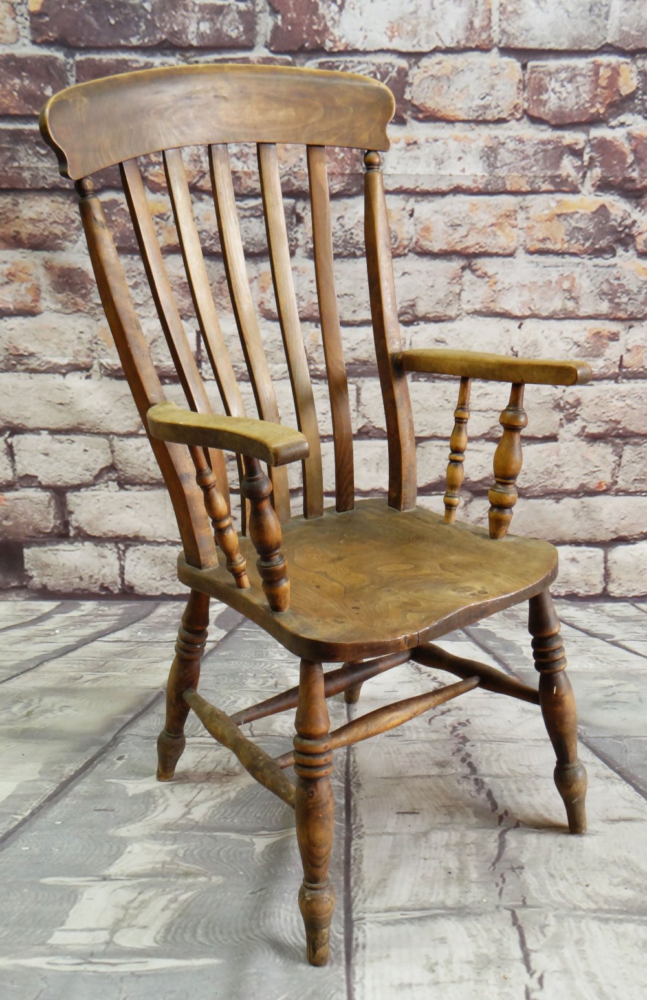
* **lens-to-chair backrest at pixel 220,124 distance:** 1.80 meters
* **dist the vertical back slat at pixel 143,381 to the leg foot at pixel 315,810:** 0.59 meters
* **camera range to the vertical back slat at pixel 143,381:** 1.66 meters
